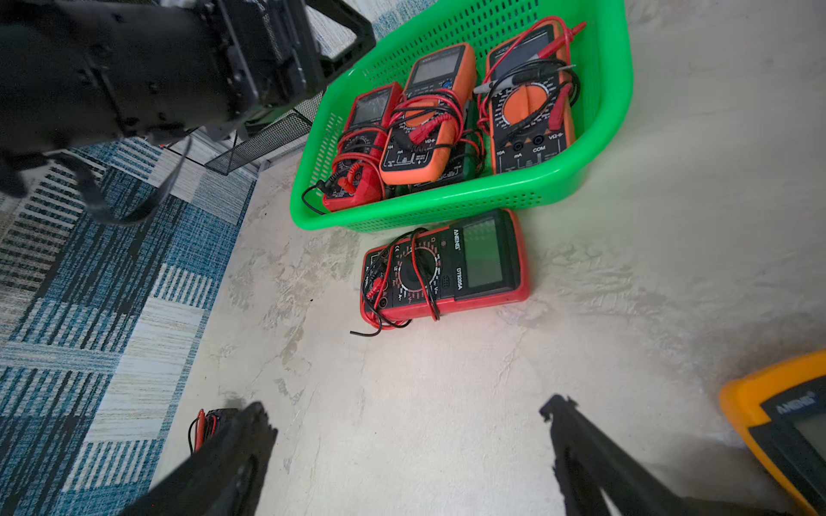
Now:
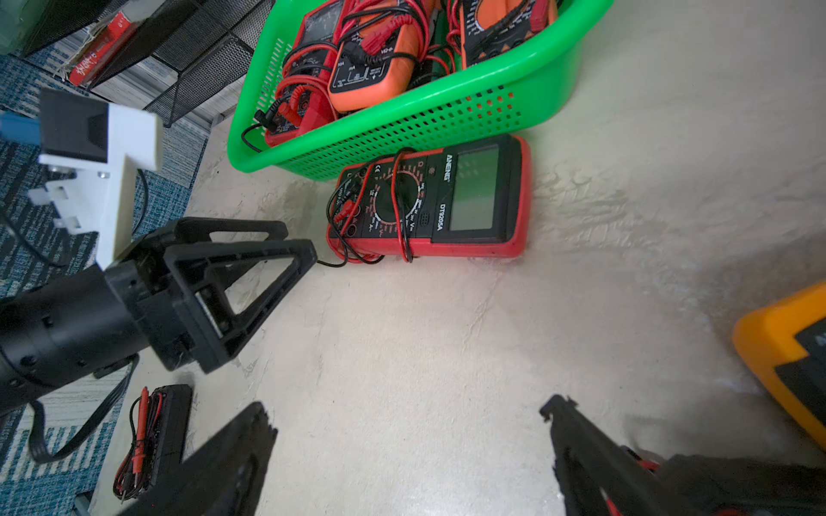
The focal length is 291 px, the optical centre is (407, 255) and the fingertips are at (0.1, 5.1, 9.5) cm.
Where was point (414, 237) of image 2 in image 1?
[439, 298]
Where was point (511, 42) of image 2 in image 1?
[533, 137]
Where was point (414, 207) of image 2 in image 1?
[435, 274]
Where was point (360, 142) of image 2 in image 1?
[406, 218]
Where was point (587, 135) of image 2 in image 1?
[598, 214]
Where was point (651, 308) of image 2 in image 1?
[654, 369]
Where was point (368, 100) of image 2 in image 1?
[413, 178]
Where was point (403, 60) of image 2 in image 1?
[443, 149]
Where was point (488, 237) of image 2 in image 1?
[501, 288]
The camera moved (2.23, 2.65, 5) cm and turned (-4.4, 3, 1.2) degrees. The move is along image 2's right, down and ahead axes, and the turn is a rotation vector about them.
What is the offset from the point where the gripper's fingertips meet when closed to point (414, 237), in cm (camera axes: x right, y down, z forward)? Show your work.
In image 1: (439, 298)
Lens distortion: small, but non-square pixels can throw off triangulation
Depth by eye ≈ 23.5 cm
Right of the camera = (x - centre x) × depth / focal length = (414 - 407) × 23.5 / 291 = 0.6 cm
Down from the camera = (y - centre y) × depth / focal length = (237 - 255) × 23.5 / 291 = -1.5 cm
Offset = (right, down, depth) - fingertips = (0.6, -1.5, 23.5) - (0.1, 5.1, 9.5) = (0.5, -6.6, 14.0) cm
Between the fingers? no
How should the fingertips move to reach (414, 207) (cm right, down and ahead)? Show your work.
In image 1: (435, 274)
Lens distortion: small, but non-square pixels can throw off triangulation
Depth by eye ≈ 24.3 cm
Right of the camera ≈ 0.6 cm
Down from the camera ≈ -3.7 cm
Offset = (right, down, depth) - fingertips = (0.6, -3.7, 24.3) - (0.1, 5.1, 9.5) = (0.5, -8.8, 14.8) cm
Between the fingers? no
